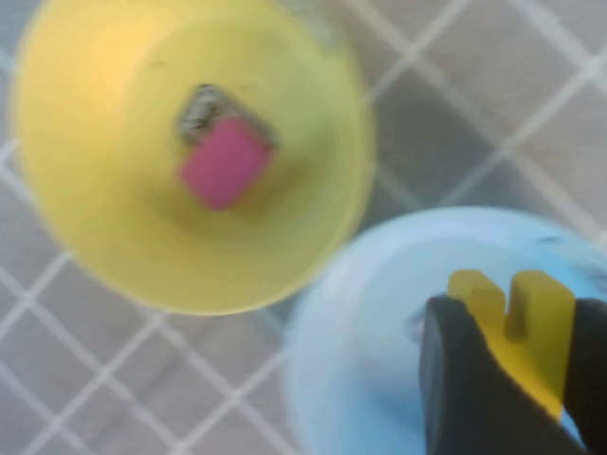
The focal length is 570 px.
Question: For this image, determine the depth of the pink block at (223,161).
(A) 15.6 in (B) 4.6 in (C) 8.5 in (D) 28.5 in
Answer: C

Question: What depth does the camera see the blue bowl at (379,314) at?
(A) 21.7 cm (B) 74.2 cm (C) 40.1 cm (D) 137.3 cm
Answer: A

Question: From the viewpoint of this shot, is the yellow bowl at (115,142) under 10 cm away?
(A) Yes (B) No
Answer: B

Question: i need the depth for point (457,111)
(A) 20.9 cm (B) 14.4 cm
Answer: A

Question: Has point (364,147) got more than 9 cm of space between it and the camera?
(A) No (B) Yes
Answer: B

